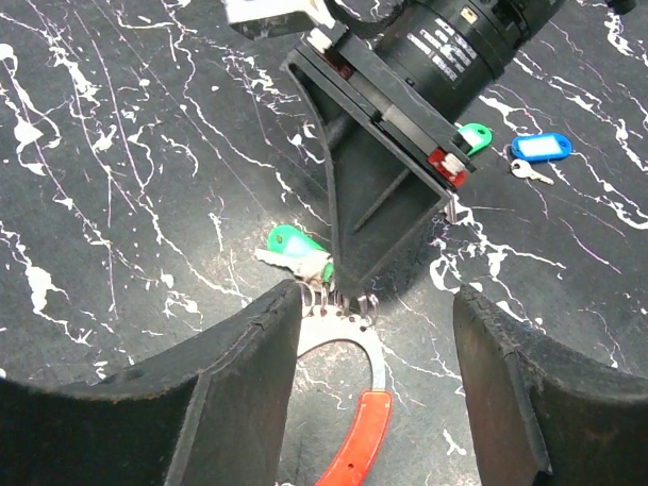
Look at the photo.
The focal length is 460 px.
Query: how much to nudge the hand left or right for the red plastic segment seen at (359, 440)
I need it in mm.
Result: 10 mm to the left.
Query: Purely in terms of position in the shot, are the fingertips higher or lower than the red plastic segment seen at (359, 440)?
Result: Higher.
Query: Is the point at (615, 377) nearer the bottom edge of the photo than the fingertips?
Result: Yes.
